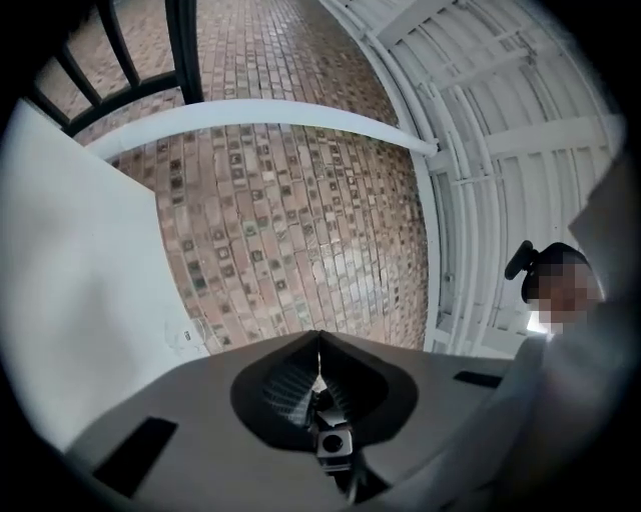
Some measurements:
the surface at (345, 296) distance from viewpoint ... 882 mm
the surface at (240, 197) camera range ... 604 mm
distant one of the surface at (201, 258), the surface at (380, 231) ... The surface at (380, 231)
